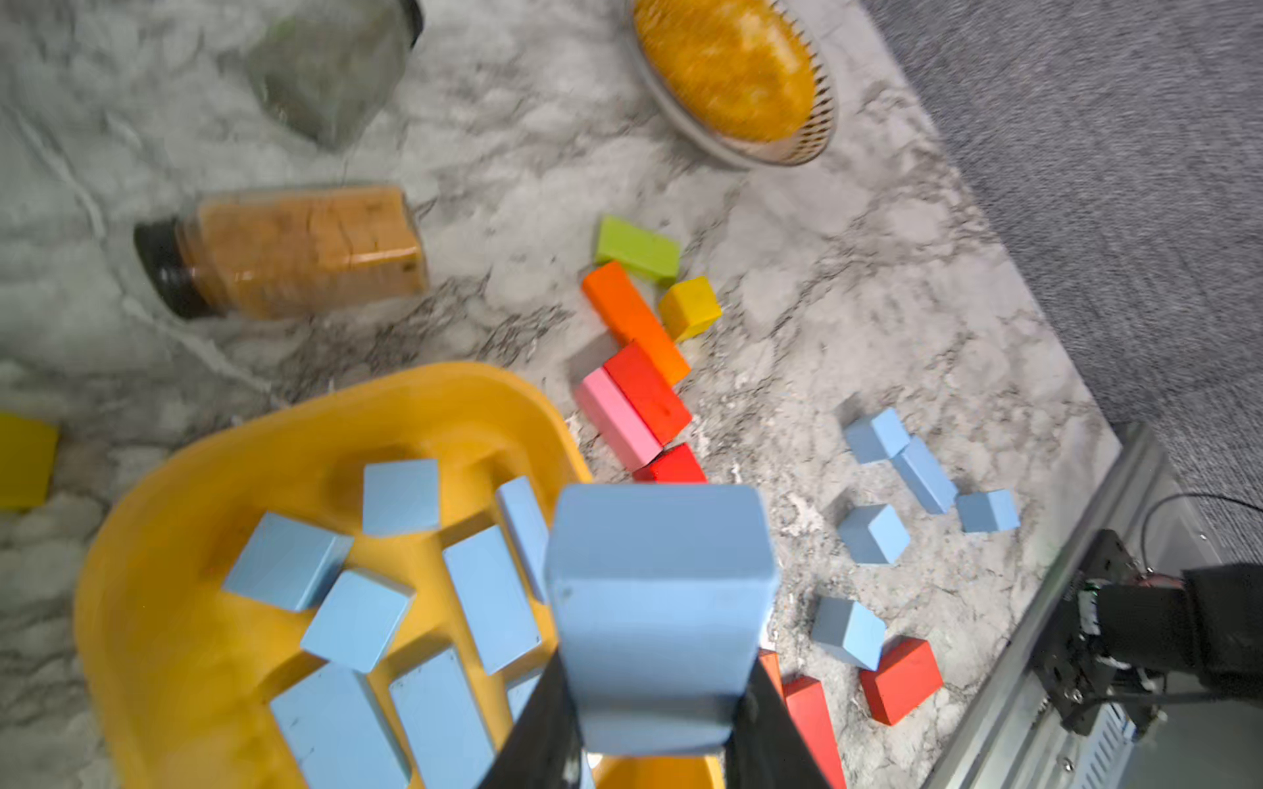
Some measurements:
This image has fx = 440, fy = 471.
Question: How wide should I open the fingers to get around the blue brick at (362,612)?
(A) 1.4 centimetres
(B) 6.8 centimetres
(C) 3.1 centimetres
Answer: C

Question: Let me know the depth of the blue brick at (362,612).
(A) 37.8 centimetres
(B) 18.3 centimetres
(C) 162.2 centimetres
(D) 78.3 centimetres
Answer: B

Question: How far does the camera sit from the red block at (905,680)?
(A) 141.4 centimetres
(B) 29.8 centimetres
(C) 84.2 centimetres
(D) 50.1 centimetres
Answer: B

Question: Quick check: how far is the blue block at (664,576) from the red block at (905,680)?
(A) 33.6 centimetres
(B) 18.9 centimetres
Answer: A

